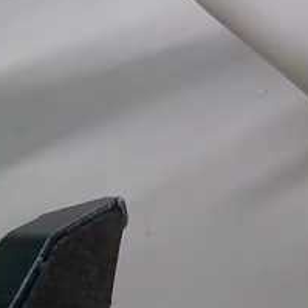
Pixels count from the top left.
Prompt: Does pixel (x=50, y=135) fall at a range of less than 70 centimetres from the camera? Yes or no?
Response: Yes.

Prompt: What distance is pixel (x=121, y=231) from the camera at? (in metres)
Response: 0.101 metres.

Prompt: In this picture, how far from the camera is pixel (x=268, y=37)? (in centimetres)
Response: 12.4 centimetres.

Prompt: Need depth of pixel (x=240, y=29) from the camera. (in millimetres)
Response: 132 millimetres.

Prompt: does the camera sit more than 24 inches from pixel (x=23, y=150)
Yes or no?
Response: No.

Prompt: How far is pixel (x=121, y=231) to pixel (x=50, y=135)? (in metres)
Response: 0.249 metres.

